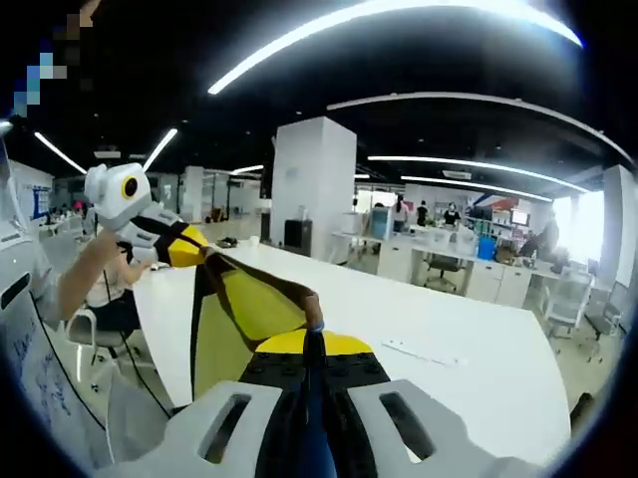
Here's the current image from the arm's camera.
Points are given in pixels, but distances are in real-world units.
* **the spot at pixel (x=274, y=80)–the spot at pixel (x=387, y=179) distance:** 15.6 ft
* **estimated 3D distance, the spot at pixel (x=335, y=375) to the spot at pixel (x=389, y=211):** 8.3 ft
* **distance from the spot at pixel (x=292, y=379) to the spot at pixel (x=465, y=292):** 8.8 ft
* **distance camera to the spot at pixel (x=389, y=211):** 7.9 ft
